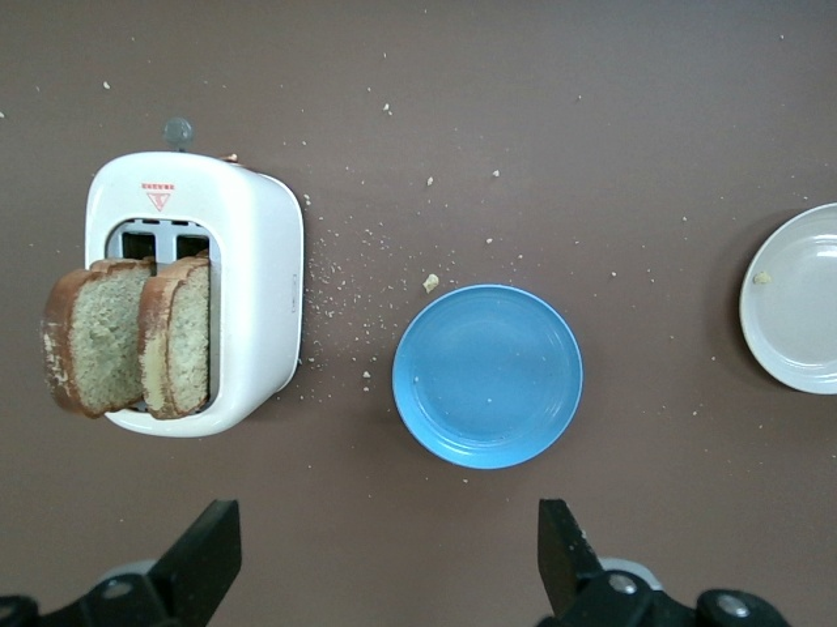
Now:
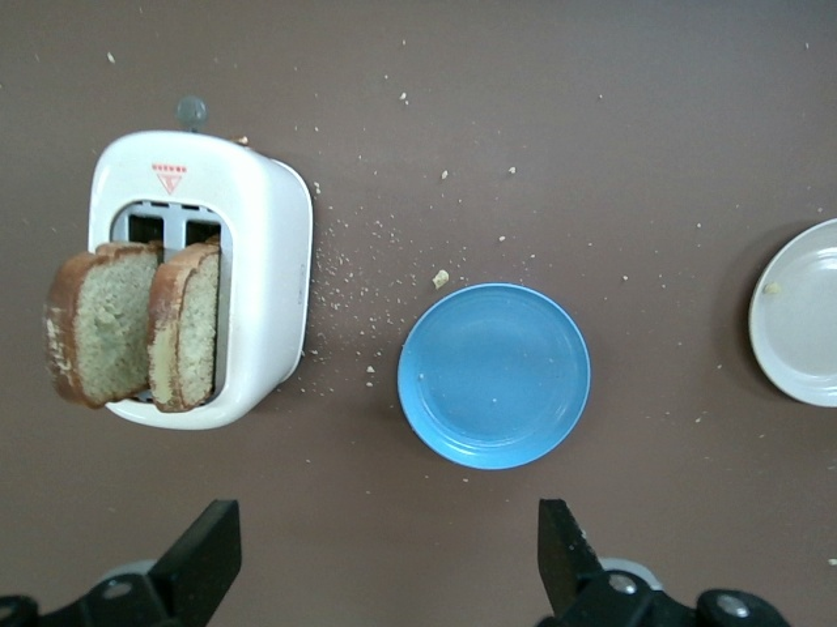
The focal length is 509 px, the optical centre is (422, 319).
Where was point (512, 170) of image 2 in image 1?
[495, 173]
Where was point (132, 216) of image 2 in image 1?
[125, 233]
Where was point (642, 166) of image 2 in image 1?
[625, 163]
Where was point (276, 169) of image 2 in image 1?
[264, 183]
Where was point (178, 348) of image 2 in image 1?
[168, 356]
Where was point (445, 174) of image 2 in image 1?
[430, 180]
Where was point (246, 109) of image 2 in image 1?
[236, 127]
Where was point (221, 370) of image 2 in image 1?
[215, 378]
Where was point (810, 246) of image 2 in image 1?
[797, 234]
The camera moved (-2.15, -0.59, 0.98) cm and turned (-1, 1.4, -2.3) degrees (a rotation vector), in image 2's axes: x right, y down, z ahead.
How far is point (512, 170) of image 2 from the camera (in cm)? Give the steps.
Same point in image 1: (495, 173)
Lens distortion: small
Corrected for the turn = (495, 173) rotated by (1, -1.4, 2.3) degrees = (489, 167)
Shift in x = 489 − 512 = -23 px
Pixels from centre = 489 − 422 = 67 px
Depth = (focal length × move right − pixels from centre × move ahead) / shift = (509 × (-2.15) − 67 × 0.98) / (-23) = (-1094.35 − 65.66) / (-23) = -1160.01 / (-23) = 50.4 cm
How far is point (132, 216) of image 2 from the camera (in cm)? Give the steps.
Same point in image 1: (125, 233)
Lens distortion: small
Corrected for the turn = (125, 233) rotated by (1, -1.4, 2.3) degrees = (111, 210)
Shift in x = 111 − 132 = -21 px
Pixels from centre = 111 − 422 = -311 px
Depth = (focal length × move right − pixels from centre × move ahead) / shift = (509 × (-2.15) − (-311) × 0.98) / (-21) = (-1094.35 − (-304.78)) / (-21) = -789.57 / (-21) = 37.6 cm
